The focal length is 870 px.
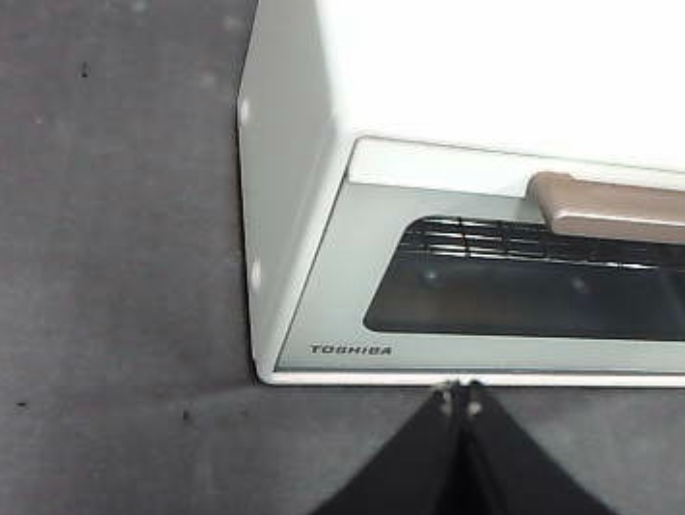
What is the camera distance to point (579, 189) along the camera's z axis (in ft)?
1.093

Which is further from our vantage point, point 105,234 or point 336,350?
point 105,234

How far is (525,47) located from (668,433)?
271 mm

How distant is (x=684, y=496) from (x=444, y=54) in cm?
30.1

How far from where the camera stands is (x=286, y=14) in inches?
16.42

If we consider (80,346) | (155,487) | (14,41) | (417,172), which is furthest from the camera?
(14,41)

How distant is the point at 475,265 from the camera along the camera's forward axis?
0.518 meters

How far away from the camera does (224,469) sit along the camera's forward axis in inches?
17.06

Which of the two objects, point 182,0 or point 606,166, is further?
point 182,0

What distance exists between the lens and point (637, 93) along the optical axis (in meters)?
0.363

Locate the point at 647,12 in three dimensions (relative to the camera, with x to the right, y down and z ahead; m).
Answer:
(0.149, -0.121, 0.413)

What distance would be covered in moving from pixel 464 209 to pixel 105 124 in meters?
0.290

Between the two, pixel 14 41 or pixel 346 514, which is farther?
pixel 14 41

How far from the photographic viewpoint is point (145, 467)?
42.6cm

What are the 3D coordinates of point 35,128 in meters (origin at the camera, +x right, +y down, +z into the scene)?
(-0.177, -0.076, 0.542)

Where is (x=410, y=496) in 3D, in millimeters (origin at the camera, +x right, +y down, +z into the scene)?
(7, 25, 94)

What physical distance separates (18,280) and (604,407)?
1.083ft

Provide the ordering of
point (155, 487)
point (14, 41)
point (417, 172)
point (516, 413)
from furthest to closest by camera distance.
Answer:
point (14, 41) → point (516, 413) → point (155, 487) → point (417, 172)

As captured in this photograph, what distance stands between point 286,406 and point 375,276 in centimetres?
11.5

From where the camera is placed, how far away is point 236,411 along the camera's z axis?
1.490ft

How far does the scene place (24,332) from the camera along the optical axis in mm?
455

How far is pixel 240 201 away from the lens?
0.545m

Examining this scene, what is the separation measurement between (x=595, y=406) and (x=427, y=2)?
269mm
